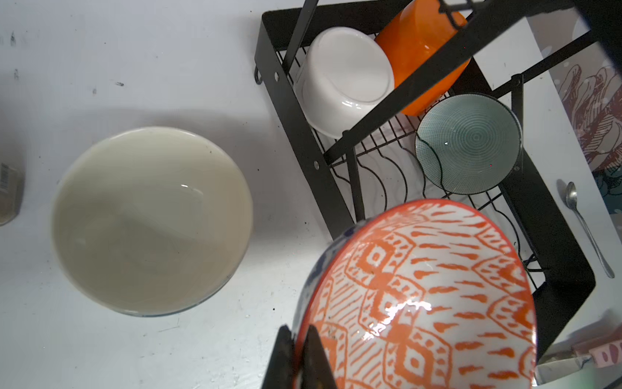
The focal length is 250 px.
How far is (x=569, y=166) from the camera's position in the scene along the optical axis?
0.495 meters

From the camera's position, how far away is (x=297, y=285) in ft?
0.859

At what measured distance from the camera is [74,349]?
0.187m

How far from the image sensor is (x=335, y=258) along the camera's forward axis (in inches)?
3.49

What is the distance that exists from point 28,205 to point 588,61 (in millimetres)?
939

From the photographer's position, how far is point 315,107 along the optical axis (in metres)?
0.264

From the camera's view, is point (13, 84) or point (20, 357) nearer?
point (20, 357)

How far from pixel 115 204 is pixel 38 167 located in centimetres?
12.1

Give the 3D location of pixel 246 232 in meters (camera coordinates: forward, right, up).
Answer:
(0.173, -0.046, -0.025)

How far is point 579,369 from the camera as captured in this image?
36.5 centimetres

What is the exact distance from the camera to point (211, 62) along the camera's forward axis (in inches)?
11.43

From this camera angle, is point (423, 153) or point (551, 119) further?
point (551, 119)

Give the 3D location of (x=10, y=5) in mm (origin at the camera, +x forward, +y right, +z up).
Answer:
(229, -300, 176)

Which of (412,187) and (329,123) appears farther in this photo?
(412,187)

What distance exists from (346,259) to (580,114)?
74.8 cm

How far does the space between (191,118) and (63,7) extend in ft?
0.553

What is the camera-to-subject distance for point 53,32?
237 mm
